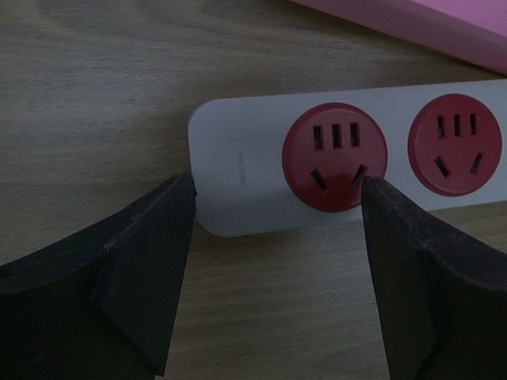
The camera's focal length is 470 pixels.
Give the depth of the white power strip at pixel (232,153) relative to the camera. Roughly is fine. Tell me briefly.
Maybe 15 cm.
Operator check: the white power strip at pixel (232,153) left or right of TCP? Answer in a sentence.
For the white power strip at pixel (232,153), it's left.
